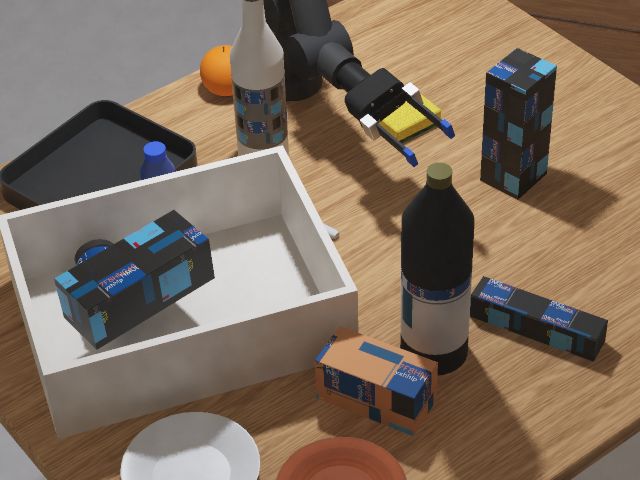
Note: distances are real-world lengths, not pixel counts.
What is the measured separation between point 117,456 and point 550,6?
5.636 feet

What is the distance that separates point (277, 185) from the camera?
7.236 ft

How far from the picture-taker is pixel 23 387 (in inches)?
79.82

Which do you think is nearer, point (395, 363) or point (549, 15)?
point (395, 363)

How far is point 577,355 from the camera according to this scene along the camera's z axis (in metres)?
2.037

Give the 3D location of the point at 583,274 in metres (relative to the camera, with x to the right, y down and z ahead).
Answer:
(0.359, 0.047, 2.146)

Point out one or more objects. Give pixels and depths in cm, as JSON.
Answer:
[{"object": "bottle", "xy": [437, 272], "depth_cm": 189.2}]

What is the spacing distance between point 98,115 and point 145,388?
0.600 m

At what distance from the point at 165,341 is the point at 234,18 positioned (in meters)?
2.393

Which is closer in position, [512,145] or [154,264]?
[154,264]

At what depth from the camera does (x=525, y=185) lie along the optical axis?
7.399 feet

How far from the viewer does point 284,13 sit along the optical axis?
2.322 m

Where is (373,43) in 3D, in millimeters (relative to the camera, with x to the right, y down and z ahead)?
(86, -317, 2538)

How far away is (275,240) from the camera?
2.208 metres

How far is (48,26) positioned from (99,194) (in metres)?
2.188

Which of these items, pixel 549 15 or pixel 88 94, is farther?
pixel 88 94

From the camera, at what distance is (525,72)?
2.149 meters

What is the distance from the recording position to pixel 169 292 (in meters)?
2.013
